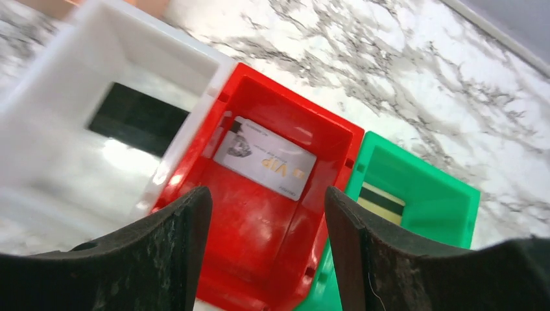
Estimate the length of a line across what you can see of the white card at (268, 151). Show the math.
True size ≈ 5.5 cm
Endpoints: (254, 181), (277, 134)
Size in the image = √((277 - 254)² + (181 - 134)²) = 52 px
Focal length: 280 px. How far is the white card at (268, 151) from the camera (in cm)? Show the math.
Distance from the camera = focal length · true size / size in the image = 280 · 5.5 / 52 = 29.6 cm
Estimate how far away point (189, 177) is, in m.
0.200
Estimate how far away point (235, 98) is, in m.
0.225
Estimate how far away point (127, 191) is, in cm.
25.2
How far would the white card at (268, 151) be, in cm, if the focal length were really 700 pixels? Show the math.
Distance from the camera = focal length · true size / size in the image = 700 · 5.5 / 52 = 74.0 cm
